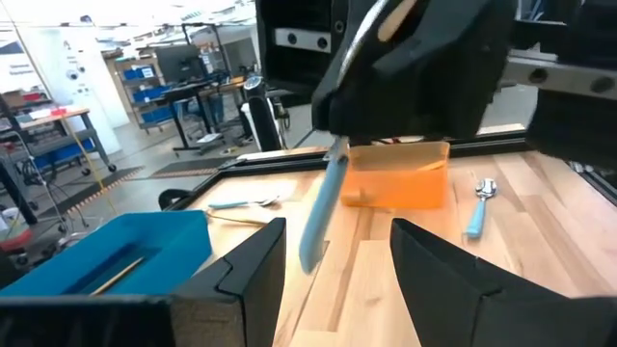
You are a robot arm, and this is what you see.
What is the forward (approach-axis) distance from the jaw tips to the light-blue handle @ (476, 223), in centimetres? Answer: ~26.7 centimetres
how much the gripper must go left-right, up-down and front-back for touching the blue handle @ (311, 241), in centimetres? Answer: 1.0 centimetres to the left; 2.4 centimetres down; 3.1 centimetres forward
How big is the sideways gap from the hand to the light-blue handle @ (476, 223), and which way, in centimetres? Answer: 20.6 centimetres to the right
